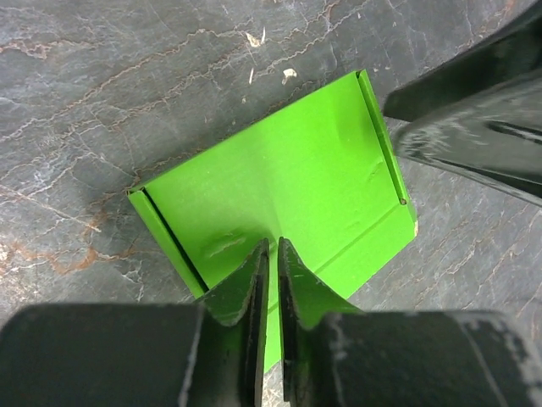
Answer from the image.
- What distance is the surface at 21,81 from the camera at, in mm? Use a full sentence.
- Relative to the camera, the surface at 21,81 sits at a depth of 124 mm.
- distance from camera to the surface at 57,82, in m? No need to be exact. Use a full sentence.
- The camera sees the surface at 57,82 at a depth of 0.13 m.
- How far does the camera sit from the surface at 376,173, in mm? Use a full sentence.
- Seen from the camera, the surface at 376,173 lies at a depth of 180 mm.
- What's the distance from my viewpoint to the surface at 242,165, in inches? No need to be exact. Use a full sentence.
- The distance between the lens and the surface at 242,165 is 6 in.
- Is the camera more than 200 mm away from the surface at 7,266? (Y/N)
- N
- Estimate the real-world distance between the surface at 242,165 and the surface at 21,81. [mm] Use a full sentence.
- The segment joining the surface at 242,165 and the surface at 21,81 has a length of 89 mm.
